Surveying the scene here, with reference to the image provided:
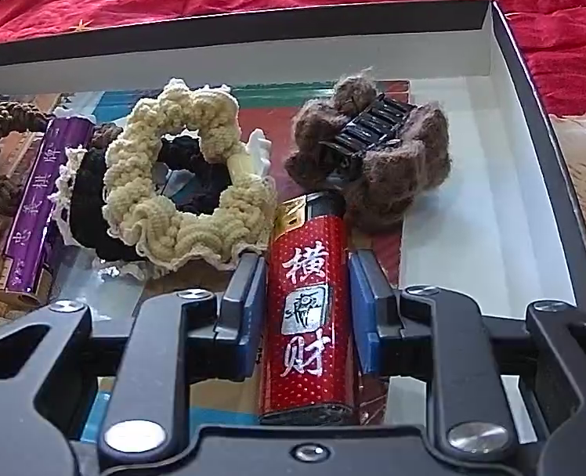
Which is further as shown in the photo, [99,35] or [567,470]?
[99,35]

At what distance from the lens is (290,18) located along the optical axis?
0.262 m

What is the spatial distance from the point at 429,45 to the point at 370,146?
9.7 cm

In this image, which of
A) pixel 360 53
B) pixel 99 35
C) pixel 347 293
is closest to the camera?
pixel 347 293

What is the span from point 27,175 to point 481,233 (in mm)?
178

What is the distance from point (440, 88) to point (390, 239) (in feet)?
0.320

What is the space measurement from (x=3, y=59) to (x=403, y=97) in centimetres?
22.9

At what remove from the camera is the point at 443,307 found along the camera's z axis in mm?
95

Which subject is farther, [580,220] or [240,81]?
[240,81]

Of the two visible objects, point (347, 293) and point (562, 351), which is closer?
point (562, 351)

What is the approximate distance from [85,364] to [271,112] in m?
0.186

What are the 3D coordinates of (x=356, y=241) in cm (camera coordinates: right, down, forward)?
(2.1, 0.1, 19.2)

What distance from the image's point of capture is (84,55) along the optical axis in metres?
0.289

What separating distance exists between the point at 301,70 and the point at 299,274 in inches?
6.09

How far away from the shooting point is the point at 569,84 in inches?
9.63

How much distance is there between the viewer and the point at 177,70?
0.922 ft

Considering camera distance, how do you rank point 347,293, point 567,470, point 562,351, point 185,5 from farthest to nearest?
point 185,5, point 347,293, point 562,351, point 567,470

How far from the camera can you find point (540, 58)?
26.3 centimetres

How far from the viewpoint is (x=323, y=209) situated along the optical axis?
0.170m

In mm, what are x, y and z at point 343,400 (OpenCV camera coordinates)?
(10, 35, 121)

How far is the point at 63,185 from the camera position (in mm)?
192

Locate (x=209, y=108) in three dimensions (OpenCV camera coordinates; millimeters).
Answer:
(-29, -44, 198)

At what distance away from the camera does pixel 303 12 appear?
26.0 cm
